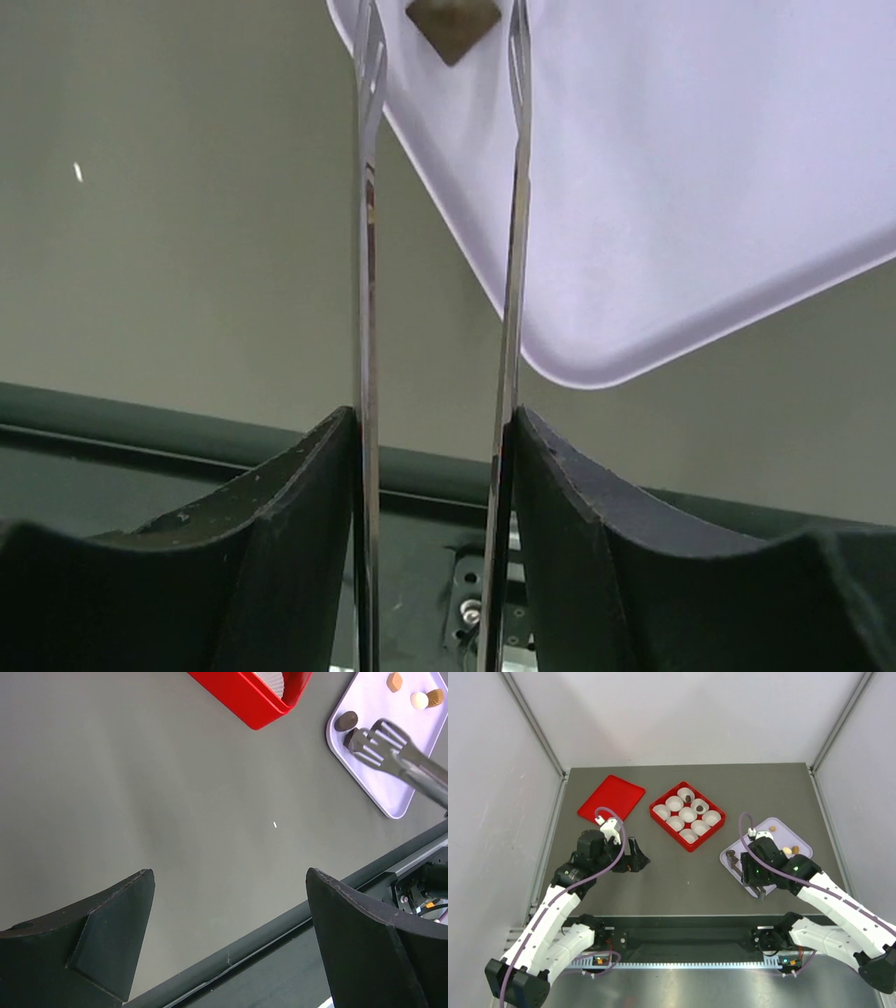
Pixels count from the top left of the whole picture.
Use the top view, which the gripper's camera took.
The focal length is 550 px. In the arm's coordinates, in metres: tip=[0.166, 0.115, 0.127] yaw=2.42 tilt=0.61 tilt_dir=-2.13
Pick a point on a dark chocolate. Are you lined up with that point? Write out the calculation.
Dark chocolate: pixel (453, 21)
Spot straight below the gripper: (465, 318)
Gap right in the picture ~ -0.005 m
Gap up in the picture ~ 0.119 m
Picture right, in the arm's axes = (cos(yaw), sin(yaw)) = (cos(2.42), sin(2.42)) = (-0.751, 0.661)
Picture up, in the arm's axes = (-sin(yaw), cos(yaw)) = (-0.661, -0.751)
Move = gap right * picture right + gap up * picture up = -0.005 * (-0.751, 0.661) + 0.119 * (-0.661, -0.751) = (-0.075, -0.093) m
Goal = tip + move = (0.166, 0.115) + (-0.075, -0.093) = (0.091, 0.022) m
Length of the move = sqrt((-0.075)**2 + (-0.093)**2) = 0.119 m
Lined up (within 0.02 m)? 0.119 >= 0.02, so no
